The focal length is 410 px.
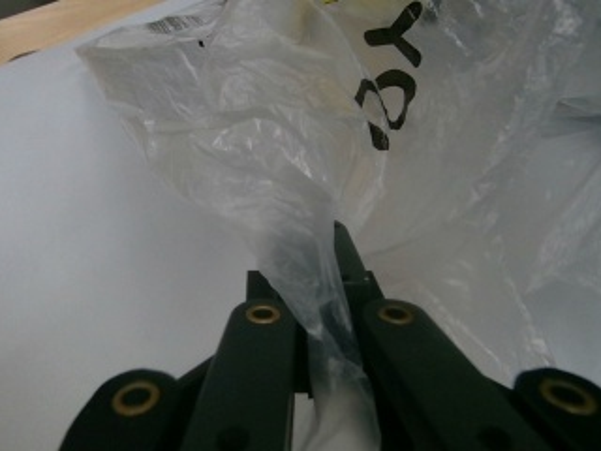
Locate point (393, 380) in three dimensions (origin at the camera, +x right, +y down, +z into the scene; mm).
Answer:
(14, 23, 62)

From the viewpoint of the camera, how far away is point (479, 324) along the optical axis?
22.0 cm

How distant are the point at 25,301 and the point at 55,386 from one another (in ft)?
0.153

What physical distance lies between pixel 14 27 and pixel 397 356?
0.443 metres

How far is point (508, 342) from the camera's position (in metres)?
0.218

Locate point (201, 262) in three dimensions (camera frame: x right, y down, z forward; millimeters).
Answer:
(-53, 20, 216)

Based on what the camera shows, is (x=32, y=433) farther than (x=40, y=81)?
No

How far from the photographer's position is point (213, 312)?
20.1 cm

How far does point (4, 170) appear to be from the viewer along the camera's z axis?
0.231 metres

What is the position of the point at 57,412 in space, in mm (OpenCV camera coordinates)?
(-104, 80, 164)

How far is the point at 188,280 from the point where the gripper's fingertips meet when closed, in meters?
0.113

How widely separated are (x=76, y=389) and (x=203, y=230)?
10.0 centimetres

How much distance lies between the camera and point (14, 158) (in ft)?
0.778

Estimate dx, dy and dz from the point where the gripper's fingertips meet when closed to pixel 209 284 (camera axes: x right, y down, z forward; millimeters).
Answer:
(-47, 23, 96)

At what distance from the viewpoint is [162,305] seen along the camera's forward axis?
199mm

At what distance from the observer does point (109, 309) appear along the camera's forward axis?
19.3 cm

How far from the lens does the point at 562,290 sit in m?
0.238

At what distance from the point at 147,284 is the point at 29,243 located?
7.0 cm

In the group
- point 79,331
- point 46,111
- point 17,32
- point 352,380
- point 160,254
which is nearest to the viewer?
point 352,380

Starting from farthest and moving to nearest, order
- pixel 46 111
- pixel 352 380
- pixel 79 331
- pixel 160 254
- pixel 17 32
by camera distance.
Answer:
1. pixel 17 32
2. pixel 46 111
3. pixel 160 254
4. pixel 79 331
5. pixel 352 380

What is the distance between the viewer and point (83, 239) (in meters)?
0.213

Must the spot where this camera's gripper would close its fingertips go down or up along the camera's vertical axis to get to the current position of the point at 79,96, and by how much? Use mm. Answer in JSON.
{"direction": "up", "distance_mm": 99}

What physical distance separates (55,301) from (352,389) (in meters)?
0.176

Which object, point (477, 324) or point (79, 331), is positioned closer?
point (79, 331)

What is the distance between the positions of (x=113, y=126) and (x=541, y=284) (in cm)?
27.6

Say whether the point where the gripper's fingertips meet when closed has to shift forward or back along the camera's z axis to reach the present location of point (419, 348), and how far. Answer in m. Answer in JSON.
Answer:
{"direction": "back", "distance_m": 0.048}
